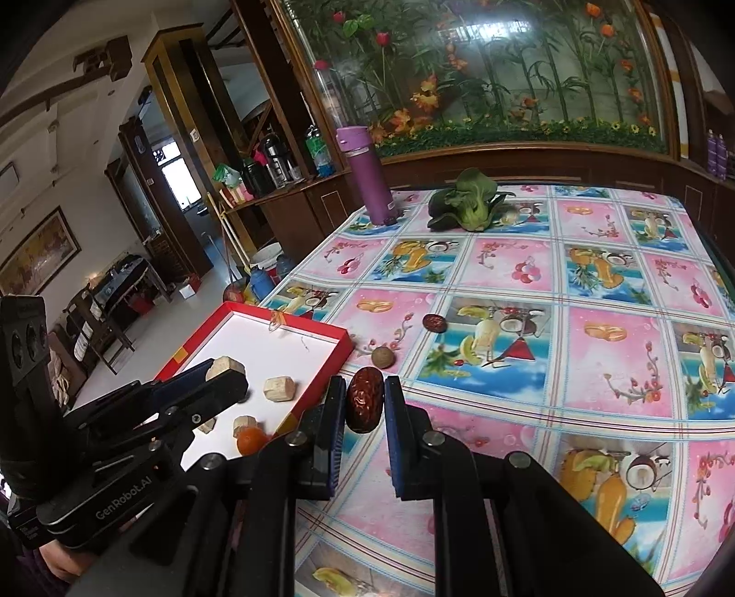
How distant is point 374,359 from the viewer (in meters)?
0.289

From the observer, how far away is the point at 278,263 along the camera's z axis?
1.724 meters

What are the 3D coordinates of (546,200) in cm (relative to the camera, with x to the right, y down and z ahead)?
(35.0, -21.1, 43.2)

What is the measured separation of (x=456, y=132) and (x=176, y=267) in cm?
383.9

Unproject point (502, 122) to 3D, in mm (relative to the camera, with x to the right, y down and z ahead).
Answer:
(628, -855, 965)

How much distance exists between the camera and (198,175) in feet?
6.019

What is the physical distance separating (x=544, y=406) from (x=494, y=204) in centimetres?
36.4

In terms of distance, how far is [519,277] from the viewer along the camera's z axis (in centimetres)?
32.2

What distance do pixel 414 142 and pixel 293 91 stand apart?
830mm

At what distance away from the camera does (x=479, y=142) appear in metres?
1.061

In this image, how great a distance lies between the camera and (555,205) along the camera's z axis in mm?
416

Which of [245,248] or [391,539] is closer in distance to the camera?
[391,539]

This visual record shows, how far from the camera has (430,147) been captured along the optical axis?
1.176m

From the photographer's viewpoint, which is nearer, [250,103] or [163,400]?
[163,400]

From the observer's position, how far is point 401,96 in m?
1.060

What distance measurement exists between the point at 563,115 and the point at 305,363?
1398 millimetres

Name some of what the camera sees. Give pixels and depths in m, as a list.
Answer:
- red date (364, 399): 0.113 m

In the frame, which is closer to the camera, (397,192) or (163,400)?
(163,400)
